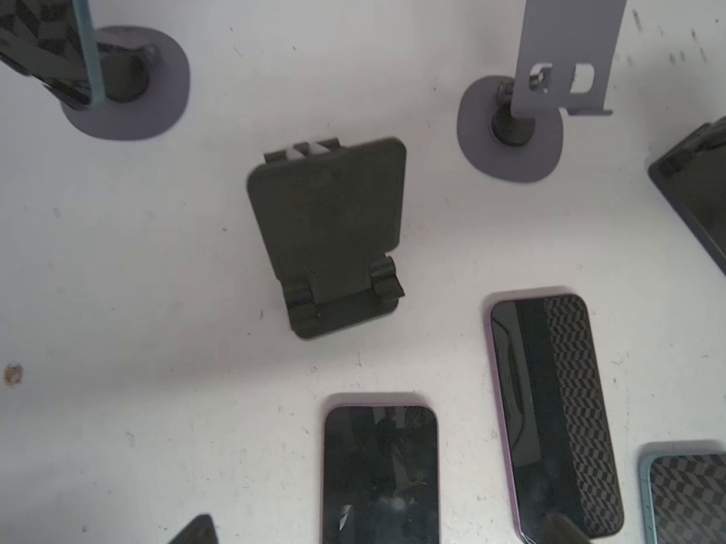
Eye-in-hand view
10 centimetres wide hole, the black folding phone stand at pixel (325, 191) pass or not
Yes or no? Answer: Yes
